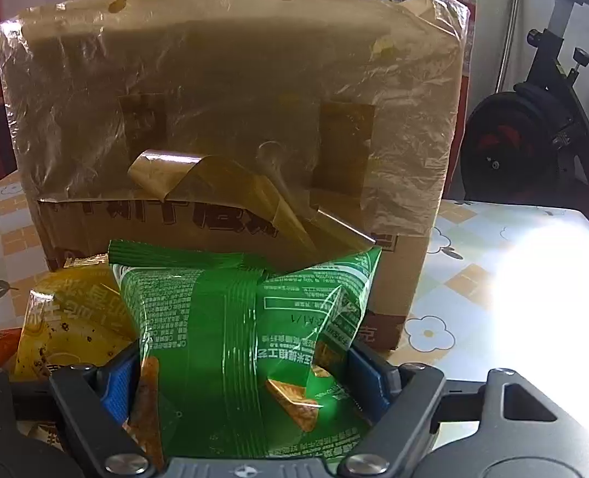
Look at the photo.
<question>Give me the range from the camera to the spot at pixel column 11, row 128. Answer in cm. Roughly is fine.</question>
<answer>23</answer>
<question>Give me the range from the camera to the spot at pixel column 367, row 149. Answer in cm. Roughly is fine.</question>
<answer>20</answer>
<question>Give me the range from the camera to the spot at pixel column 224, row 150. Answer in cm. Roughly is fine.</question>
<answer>21</answer>
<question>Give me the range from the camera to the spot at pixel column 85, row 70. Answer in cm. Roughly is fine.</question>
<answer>20</answer>
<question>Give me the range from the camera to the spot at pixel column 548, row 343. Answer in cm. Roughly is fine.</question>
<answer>28</answer>
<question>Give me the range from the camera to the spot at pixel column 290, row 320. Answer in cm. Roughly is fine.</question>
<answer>11</answer>
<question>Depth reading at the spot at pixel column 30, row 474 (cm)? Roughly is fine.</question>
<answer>4</answer>
